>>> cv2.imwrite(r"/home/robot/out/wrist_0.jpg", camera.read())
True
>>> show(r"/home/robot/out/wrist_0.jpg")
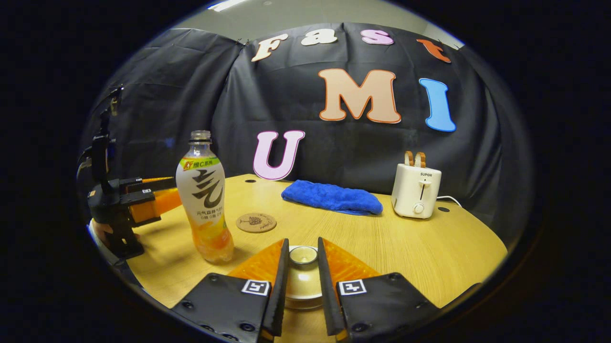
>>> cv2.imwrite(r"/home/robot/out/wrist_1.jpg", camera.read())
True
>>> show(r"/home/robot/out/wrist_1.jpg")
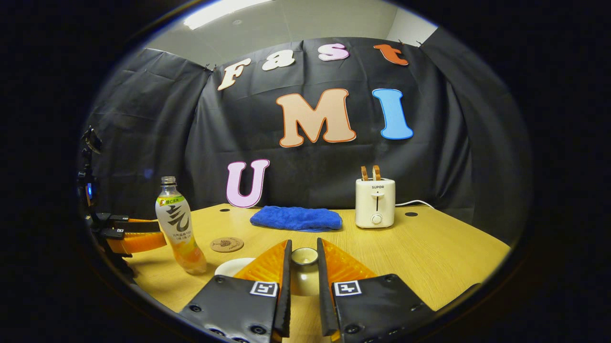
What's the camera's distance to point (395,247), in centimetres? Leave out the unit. 29
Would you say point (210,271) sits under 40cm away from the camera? yes
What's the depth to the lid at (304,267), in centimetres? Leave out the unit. 11
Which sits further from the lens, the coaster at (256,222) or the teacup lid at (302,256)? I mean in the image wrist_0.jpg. coaster
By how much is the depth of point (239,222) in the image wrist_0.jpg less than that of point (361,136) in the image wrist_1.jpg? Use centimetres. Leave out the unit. 36
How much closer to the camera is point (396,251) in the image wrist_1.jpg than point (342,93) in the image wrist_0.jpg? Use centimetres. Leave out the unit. 38
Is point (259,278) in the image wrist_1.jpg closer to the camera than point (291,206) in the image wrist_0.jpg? yes
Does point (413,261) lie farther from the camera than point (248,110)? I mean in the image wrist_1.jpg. no
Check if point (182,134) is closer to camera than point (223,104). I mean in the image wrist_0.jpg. yes
